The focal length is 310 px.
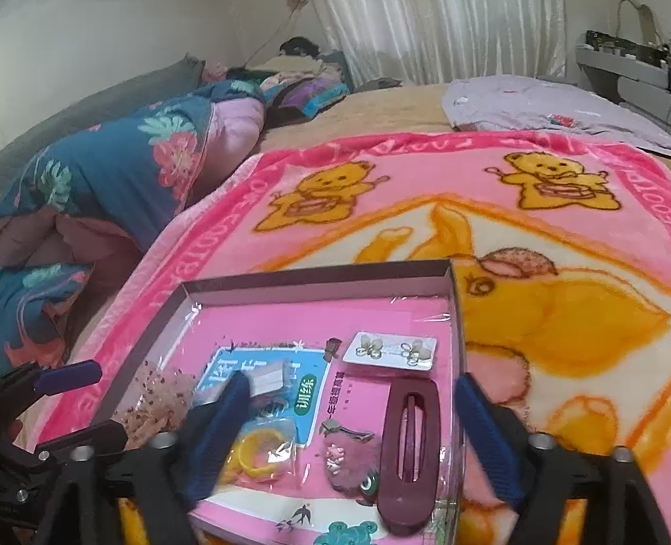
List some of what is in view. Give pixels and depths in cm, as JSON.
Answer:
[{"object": "shallow pink-lined box", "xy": [315, 277], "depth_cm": 29.3}, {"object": "floral quilt", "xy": [116, 175], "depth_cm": 43.3}, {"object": "maroon hair clip", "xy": [409, 461], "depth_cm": 14.2}, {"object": "earring card", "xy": [390, 351], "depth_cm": 21.9}, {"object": "fluffy pink clip", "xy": [343, 458], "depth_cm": 14.9}]

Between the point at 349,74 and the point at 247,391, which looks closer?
the point at 247,391

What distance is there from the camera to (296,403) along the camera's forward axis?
0.712 feet

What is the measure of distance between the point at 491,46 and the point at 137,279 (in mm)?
2731

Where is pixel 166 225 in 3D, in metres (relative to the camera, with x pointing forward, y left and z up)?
(0.519, 0.315, 0.091)

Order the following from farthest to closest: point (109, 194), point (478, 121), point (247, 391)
1. point (478, 121)
2. point (109, 194)
3. point (247, 391)

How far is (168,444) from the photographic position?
0.232 ft

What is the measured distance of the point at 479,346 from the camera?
217 millimetres

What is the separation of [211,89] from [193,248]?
0.770 meters

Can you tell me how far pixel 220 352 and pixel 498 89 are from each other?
50.59 inches

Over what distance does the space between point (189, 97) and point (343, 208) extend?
58.6 cm

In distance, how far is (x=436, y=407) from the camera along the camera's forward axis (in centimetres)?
16.8

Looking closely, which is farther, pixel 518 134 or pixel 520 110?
pixel 520 110

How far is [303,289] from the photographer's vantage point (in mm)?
302

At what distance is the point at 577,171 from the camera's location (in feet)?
1.229

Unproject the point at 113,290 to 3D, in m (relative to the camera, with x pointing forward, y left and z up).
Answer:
(0.530, 0.461, -0.027)

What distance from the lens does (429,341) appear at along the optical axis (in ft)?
0.725

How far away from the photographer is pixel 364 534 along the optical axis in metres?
0.132
